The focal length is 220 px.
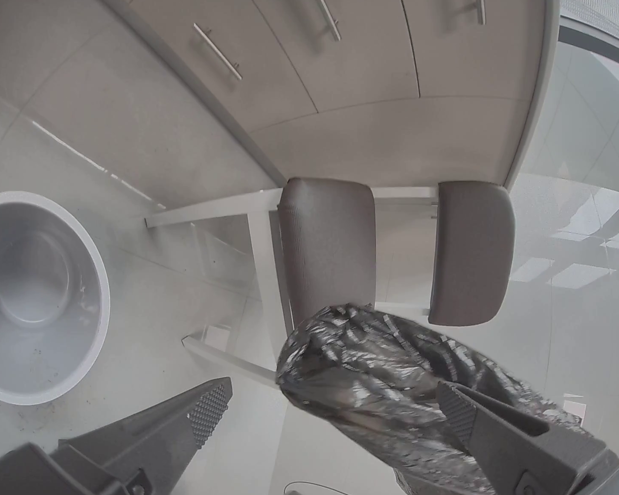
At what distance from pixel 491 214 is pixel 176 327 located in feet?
2.798

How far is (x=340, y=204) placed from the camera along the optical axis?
0.321m

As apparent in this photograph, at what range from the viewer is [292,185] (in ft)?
0.796

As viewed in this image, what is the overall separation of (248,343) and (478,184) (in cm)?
87.5

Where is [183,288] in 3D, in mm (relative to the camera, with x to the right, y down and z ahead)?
(-350, 104, 562)

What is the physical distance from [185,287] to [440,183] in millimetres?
712

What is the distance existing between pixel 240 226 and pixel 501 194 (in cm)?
75.5

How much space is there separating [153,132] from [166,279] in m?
0.368

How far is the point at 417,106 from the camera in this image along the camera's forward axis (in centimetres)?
38.0

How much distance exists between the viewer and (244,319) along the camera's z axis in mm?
758

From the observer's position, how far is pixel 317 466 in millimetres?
768

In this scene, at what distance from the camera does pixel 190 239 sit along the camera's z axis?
581mm

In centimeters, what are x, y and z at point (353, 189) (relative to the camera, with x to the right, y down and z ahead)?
(7.6, -10.5, 38.4)

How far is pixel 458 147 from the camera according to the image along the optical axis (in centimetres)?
42.4

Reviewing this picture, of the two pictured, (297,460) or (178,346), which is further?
(297,460)

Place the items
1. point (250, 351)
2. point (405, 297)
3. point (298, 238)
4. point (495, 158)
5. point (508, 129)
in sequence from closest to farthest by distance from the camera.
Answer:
1. point (298, 238)
2. point (508, 129)
3. point (495, 158)
4. point (250, 351)
5. point (405, 297)

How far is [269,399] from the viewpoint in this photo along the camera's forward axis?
0.866m

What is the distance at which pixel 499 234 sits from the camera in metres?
0.416

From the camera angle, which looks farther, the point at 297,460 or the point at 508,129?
the point at 297,460

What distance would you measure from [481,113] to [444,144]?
116mm

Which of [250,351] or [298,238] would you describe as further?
[250,351]

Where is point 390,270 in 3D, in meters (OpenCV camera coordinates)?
(0.396, 0.109, 1.024)

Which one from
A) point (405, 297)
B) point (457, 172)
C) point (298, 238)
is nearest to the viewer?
point (298, 238)
